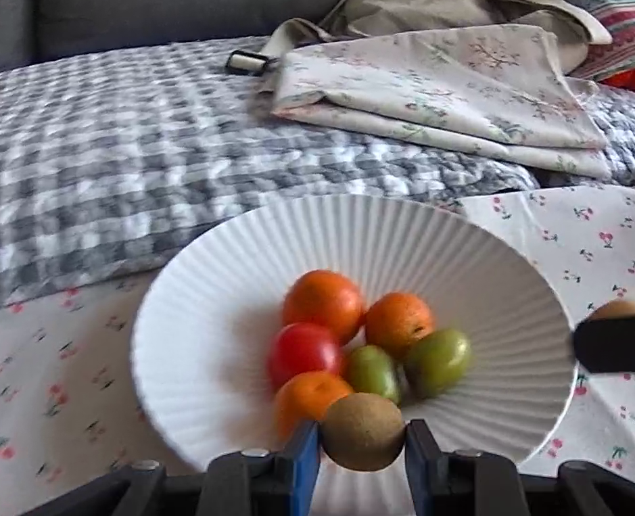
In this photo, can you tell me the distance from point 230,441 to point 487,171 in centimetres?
28.7

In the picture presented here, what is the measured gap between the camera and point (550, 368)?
0.701 ft

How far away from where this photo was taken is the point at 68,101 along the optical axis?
47.7 centimetres

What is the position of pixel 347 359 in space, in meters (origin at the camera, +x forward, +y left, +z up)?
(0.233, -0.014, -0.047)

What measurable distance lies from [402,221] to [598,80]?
0.509 meters

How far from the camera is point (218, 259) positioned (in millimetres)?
287

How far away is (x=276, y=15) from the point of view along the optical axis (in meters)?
0.720

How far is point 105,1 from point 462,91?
0.560 m

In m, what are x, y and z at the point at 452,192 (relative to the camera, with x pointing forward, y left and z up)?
(0.370, -0.101, 0.051)

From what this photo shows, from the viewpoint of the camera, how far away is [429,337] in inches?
9.19

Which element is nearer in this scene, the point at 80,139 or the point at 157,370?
the point at 157,370

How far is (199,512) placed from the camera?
7.7 centimetres

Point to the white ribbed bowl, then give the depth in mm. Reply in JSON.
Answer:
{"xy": [207, 324], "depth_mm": 257}

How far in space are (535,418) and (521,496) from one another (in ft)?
0.422

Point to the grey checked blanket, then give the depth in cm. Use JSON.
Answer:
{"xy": [31, 176], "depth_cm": 32.4}

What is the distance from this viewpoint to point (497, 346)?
0.803ft

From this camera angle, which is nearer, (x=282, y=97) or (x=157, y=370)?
(x=157, y=370)

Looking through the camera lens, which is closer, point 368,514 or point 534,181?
point 368,514

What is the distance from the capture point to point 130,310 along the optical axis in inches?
11.56
